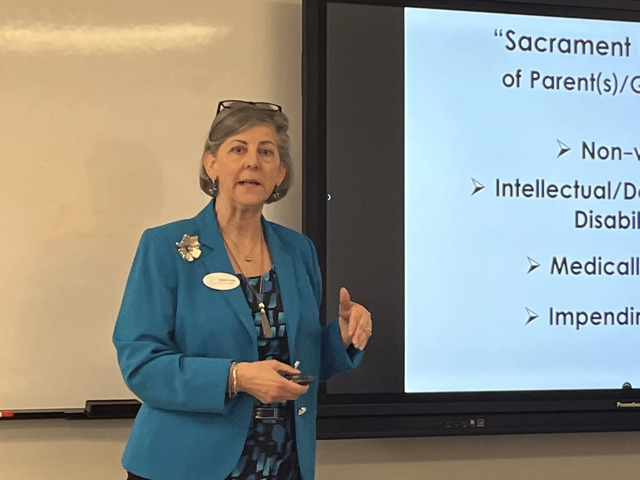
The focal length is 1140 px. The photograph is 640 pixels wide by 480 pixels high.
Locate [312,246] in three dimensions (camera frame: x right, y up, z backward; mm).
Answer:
(-20, -18, -3005)

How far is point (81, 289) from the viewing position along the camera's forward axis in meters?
3.41

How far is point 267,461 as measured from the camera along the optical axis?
273cm

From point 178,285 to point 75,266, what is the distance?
72 cm

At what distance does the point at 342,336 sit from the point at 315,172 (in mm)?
739

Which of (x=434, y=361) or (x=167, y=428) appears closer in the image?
(x=167, y=428)

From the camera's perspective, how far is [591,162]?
12.4 ft

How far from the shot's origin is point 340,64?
3.53 meters

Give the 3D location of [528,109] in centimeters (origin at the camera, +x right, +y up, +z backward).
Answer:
(68, 43, -372)

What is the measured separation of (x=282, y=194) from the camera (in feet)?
9.86

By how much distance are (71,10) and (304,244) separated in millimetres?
1071

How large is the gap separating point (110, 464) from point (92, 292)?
20.2 inches

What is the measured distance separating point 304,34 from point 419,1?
40 centimetres

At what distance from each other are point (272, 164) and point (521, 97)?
45.4 inches

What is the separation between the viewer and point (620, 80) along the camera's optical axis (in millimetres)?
3802

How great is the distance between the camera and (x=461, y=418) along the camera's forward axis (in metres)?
3.57

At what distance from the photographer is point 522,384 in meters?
3.66

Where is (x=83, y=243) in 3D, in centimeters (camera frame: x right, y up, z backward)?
(-70, -1, -341)

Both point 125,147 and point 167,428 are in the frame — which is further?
point 125,147

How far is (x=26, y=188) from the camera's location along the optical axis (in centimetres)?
337

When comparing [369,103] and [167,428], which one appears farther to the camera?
[369,103]
